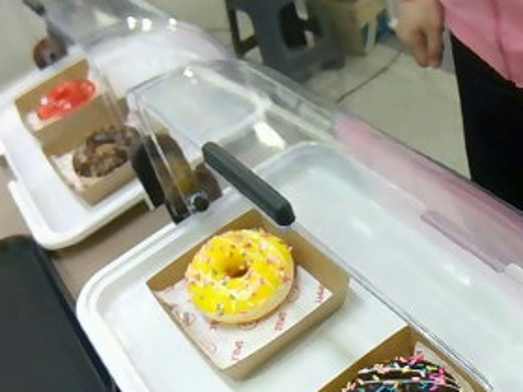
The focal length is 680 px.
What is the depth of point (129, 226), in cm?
69.5
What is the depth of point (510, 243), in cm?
40.9
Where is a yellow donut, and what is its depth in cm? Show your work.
Position in the image: (240, 273)
Opposite edges: (189, 288), (293, 263)
Size in pixels = √((293 − 189)² + (288 − 263)²) = 107 px
Physical size ≈ 9.1 cm
Depth = focal length × physical size / size in pixels = 680 × 9.1 / 107 = 57.8 cm
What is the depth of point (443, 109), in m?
2.273
